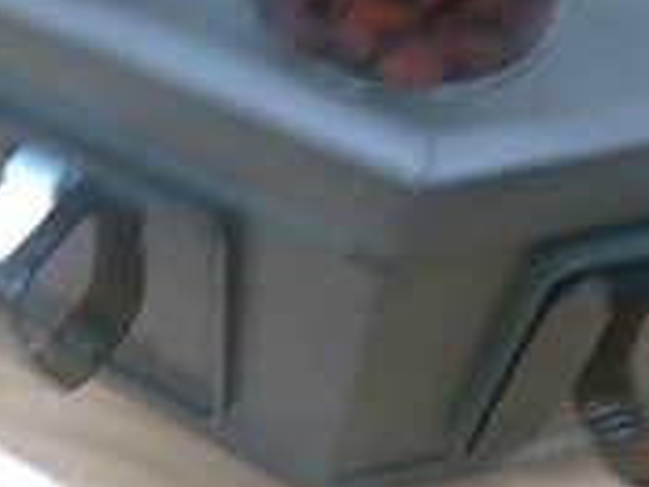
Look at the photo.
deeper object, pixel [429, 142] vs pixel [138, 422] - Pixel [138, 422].
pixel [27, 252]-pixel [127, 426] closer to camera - Pixel [27, 252].
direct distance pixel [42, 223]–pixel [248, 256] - 41 millimetres.
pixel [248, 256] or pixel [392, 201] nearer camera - Pixel [392, 201].
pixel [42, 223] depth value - 149 millimetres.
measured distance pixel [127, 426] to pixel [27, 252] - 90 millimetres.
